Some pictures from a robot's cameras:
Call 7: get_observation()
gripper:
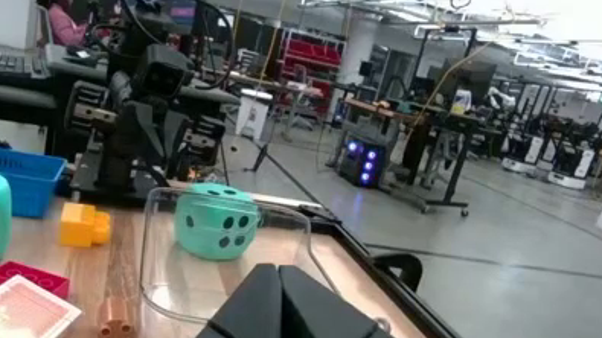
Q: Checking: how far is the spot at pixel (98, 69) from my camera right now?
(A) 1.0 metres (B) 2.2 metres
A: A
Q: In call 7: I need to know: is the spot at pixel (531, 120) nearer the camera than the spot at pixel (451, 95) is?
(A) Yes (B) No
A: B
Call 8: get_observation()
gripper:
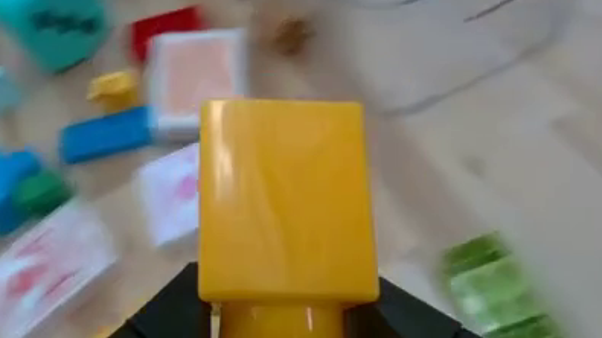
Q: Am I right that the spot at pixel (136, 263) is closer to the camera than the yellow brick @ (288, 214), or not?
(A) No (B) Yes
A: A
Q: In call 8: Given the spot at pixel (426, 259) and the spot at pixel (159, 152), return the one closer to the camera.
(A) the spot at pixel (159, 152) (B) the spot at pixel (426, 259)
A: B
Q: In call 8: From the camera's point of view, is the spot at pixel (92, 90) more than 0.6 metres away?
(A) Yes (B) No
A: B
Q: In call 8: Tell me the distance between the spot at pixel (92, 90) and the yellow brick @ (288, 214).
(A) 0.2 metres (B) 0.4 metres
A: B
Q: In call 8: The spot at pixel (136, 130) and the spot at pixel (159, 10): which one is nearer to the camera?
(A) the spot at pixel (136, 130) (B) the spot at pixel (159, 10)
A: A
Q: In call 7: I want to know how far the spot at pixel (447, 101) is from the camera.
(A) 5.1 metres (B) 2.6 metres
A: A
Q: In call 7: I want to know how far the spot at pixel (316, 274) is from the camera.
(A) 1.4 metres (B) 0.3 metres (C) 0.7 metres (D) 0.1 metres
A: C
